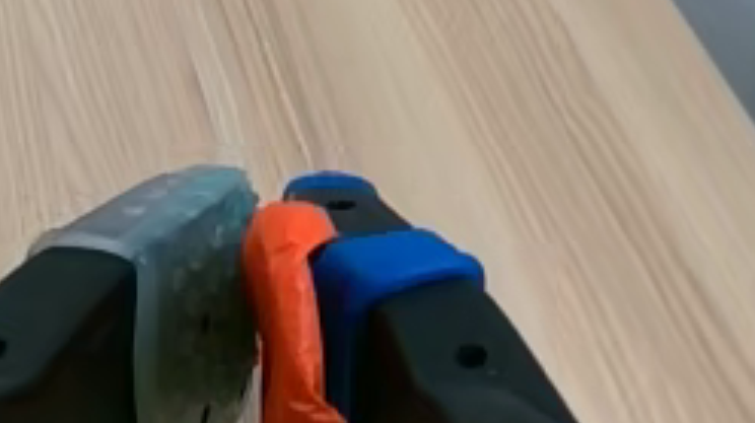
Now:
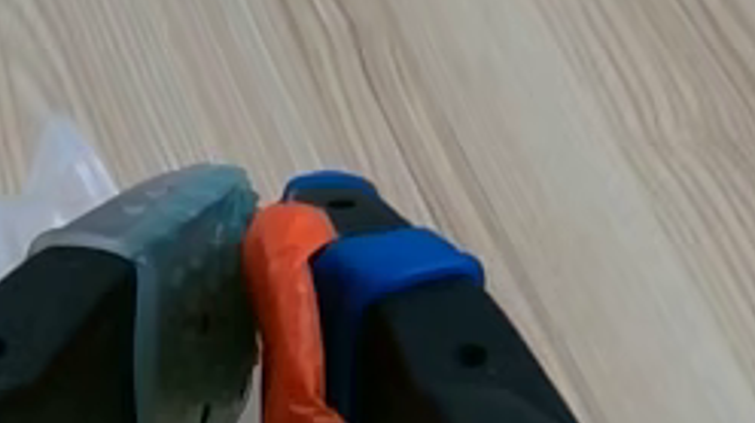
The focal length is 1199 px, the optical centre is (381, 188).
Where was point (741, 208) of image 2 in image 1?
out of view
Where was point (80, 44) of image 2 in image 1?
hidden
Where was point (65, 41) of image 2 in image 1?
hidden
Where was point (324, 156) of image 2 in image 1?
out of view
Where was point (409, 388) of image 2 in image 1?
on the gripper
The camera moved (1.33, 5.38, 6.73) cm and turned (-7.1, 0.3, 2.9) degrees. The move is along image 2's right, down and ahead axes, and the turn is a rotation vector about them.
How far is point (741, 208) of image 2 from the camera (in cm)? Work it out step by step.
In image 1: out of view, so can't triangulate
Depth by eye ≈ 36.9 cm
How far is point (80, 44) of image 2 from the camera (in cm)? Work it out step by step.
In image 1: hidden, so can't triangulate
Depth by eye ≈ 35.1 cm
